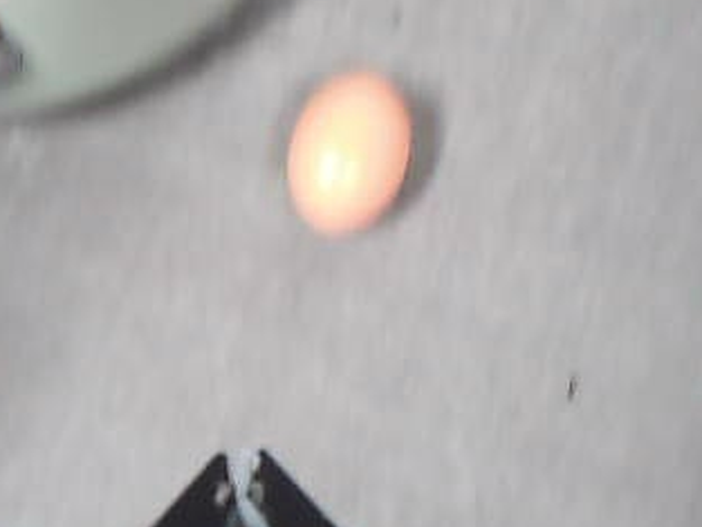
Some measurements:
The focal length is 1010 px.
is the egg over 9 centimeters wide
Write 1 for yes and 0 for no. Answer: 0
